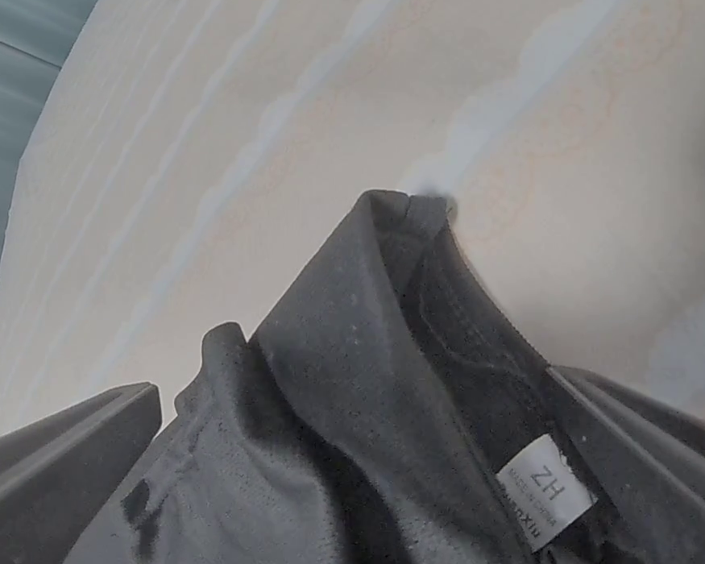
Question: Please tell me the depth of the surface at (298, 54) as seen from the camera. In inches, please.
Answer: 6.6 inches.

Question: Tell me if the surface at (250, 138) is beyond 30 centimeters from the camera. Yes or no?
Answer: No.

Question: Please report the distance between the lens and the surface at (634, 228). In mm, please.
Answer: 81 millimeters.

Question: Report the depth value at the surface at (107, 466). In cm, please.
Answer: 7.8 centimeters.

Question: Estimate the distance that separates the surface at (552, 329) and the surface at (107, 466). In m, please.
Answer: 0.099 meters.

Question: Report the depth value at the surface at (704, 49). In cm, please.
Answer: 6.9 centimeters.

